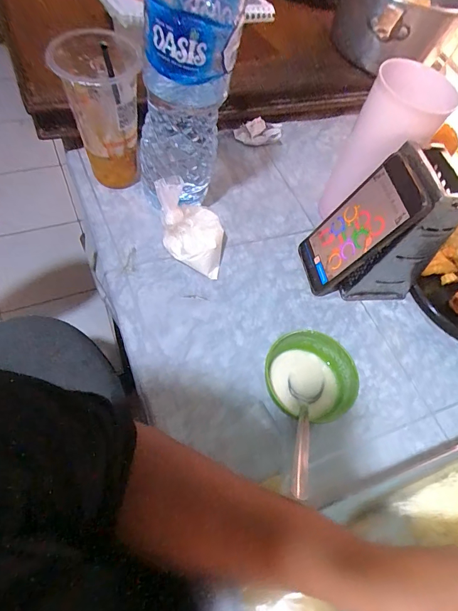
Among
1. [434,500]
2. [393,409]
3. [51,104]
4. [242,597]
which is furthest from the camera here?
[51,104]

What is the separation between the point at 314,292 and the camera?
48.1 centimetres

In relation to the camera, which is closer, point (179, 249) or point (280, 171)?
point (179, 249)

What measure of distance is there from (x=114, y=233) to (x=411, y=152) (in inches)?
13.65

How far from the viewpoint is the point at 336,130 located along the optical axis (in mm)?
659

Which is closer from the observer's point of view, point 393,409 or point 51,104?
point 393,409

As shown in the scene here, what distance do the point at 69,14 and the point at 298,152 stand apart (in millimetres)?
393

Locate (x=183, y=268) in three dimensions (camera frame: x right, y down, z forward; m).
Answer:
(-0.055, -0.045, 0.470)

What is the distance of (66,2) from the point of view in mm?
545

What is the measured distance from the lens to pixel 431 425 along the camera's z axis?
422 millimetres

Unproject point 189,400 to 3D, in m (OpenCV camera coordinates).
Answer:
(-0.040, 0.095, 0.388)

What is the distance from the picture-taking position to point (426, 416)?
42.7 centimetres

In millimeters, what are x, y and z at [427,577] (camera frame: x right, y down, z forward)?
(116, 159, 227)

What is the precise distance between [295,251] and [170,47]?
0.273 metres

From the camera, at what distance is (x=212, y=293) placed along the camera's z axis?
0.458 metres

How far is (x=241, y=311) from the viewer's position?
45.4 cm

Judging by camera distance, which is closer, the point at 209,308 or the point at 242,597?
the point at 242,597

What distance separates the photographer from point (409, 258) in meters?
0.430

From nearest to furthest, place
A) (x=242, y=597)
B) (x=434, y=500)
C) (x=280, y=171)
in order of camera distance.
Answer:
(x=242, y=597), (x=434, y=500), (x=280, y=171)

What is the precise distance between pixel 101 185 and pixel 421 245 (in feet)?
1.320

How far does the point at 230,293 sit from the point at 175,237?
92 millimetres

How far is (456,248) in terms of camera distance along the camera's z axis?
515mm
